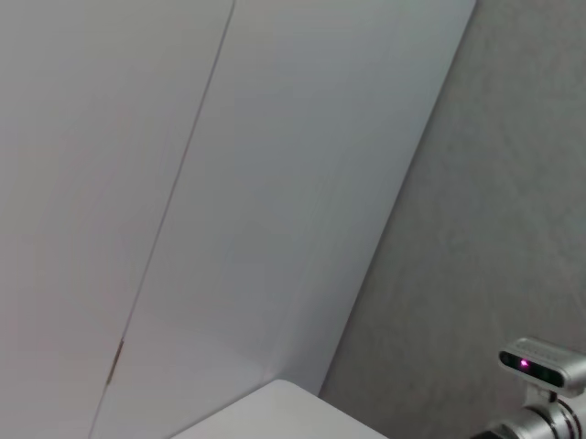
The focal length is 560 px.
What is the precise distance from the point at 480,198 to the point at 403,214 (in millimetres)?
165

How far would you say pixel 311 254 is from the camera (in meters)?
0.945

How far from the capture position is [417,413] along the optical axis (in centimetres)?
126.5

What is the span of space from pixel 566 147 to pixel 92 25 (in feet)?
3.210

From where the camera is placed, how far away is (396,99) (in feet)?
3.295

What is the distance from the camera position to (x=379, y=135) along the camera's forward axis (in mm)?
1003

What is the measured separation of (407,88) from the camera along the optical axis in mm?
1033

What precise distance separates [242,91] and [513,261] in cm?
79.0

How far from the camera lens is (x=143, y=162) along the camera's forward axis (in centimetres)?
51.8

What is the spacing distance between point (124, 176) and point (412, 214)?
85.6 centimetres

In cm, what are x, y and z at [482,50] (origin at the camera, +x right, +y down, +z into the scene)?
(40.6, -35.5, 116.5)

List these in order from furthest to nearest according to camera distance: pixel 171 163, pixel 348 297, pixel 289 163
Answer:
pixel 348 297 → pixel 289 163 → pixel 171 163

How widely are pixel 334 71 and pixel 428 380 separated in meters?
0.781

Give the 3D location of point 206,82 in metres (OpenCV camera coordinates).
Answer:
(-0.079, -0.138, 0.553)

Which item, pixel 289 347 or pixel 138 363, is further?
pixel 289 347

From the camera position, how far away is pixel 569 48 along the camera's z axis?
1.097 meters

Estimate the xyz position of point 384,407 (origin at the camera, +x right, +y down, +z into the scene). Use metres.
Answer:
(0.225, 0.430, 1.298)

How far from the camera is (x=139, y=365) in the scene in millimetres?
633

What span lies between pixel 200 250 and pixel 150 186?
0.133 meters

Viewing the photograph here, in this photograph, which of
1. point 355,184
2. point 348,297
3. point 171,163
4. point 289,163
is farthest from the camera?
point 348,297

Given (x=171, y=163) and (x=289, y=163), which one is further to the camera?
(x=289, y=163)

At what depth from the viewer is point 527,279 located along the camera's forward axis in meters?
1.151
